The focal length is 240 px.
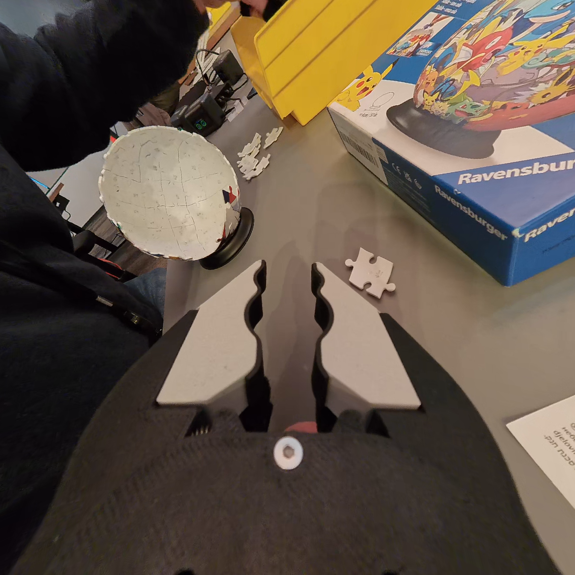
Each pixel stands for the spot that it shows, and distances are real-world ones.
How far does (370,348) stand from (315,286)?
0.052m

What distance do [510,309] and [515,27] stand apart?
0.150 metres

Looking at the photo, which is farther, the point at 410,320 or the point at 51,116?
the point at 51,116

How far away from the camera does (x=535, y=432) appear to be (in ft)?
0.314

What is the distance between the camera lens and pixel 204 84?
760 mm

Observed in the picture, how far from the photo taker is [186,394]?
0.065 metres

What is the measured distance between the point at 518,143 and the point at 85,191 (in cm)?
506.5

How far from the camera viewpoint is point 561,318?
0.348 ft

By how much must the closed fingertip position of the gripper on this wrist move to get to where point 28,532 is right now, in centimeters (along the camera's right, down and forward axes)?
(-17.0, 17.6, 0.6)

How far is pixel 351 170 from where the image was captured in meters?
0.227

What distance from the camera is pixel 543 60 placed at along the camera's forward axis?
0.111 metres

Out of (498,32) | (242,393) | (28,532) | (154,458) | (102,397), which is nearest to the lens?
(154,458)

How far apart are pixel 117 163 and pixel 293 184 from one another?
0.572ft

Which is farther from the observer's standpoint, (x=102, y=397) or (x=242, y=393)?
(x=102, y=397)

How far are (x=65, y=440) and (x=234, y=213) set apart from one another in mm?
235

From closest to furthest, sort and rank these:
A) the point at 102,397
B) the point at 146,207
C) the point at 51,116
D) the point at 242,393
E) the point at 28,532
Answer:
the point at 242,393, the point at 28,532, the point at 102,397, the point at 146,207, the point at 51,116

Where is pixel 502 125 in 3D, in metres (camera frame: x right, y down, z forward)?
(0.098, -0.074, 0.109)

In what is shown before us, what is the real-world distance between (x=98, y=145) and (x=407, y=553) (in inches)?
21.90

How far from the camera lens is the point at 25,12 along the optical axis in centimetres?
215.5

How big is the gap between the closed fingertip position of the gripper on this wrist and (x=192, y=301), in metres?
0.171

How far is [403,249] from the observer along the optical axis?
0.163 metres

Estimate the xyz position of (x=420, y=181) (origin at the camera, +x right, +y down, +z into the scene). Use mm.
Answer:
(73, -59, 133)

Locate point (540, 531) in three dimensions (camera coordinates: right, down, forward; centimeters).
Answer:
(8.9, 8.6, 8.5)

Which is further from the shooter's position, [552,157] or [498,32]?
[498,32]

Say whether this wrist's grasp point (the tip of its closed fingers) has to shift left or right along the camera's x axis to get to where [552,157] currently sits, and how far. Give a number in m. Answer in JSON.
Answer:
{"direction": "right", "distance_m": 0.100}

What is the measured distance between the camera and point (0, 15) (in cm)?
210.6

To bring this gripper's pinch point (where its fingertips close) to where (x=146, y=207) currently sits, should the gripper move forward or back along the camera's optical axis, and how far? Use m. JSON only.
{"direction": "forward", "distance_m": 0.105}
